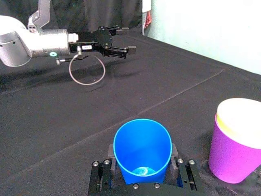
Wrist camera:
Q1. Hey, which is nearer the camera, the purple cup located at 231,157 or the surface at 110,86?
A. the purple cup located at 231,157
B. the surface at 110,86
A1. A. the purple cup located at 231,157

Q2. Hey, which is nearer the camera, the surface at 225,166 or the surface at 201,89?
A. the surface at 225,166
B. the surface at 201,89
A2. A. the surface at 225,166

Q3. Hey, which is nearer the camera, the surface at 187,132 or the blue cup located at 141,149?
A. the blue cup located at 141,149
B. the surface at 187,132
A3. A. the blue cup located at 141,149

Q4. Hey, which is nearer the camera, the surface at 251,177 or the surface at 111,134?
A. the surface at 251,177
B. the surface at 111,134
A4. A. the surface at 251,177

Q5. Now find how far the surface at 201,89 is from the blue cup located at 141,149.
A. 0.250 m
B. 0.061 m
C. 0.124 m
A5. A. 0.250 m

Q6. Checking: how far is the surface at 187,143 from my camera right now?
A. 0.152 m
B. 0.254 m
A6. B. 0.254 m

